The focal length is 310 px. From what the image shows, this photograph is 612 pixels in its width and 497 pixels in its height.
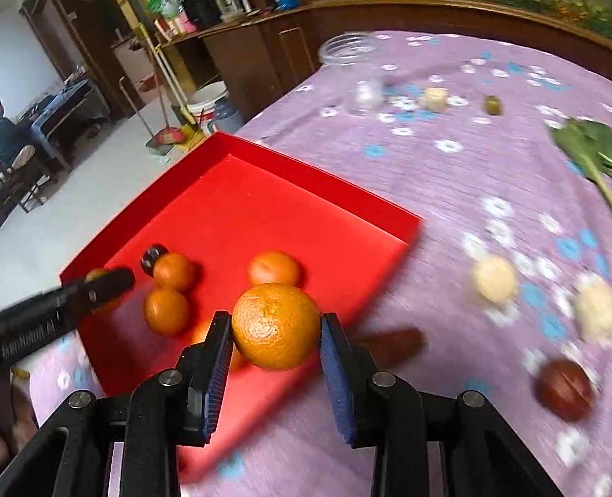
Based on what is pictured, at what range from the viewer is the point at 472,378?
0.510 ft

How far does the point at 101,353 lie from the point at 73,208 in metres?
2.622

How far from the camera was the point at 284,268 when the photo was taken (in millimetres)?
204

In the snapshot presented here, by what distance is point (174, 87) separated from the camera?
5.811 feet

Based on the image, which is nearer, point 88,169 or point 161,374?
point 161,374

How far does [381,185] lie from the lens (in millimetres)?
266

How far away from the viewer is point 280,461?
15.2 centimetres

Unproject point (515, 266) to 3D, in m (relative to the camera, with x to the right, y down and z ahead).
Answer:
(0.156, 0.014, 0.188)

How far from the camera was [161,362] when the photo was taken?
20.1 centimetres

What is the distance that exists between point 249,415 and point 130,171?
95.84 inches

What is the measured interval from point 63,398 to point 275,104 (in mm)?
440

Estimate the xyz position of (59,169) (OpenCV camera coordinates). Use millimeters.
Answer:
(-2829, -910, 2604)

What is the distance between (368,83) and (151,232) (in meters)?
0.292

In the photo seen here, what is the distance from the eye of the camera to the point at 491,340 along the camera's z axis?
0.165 m

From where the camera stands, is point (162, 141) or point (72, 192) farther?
point (72, 192)

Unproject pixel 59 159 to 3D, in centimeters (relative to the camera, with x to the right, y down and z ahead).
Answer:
(-267.4, -97.4, 244.8)

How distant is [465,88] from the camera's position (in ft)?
1.101

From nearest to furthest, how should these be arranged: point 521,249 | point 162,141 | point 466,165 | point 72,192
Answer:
point 521,249 → point 466,165 → point 162,141 → point 72,192

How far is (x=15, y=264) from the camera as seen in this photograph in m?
1.859

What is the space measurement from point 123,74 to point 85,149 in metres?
1.043

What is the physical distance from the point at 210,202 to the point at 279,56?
1.304 m

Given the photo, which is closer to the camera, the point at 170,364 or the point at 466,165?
the point at 170,364

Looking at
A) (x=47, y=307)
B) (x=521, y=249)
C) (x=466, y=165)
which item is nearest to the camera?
(x=47, y=307)
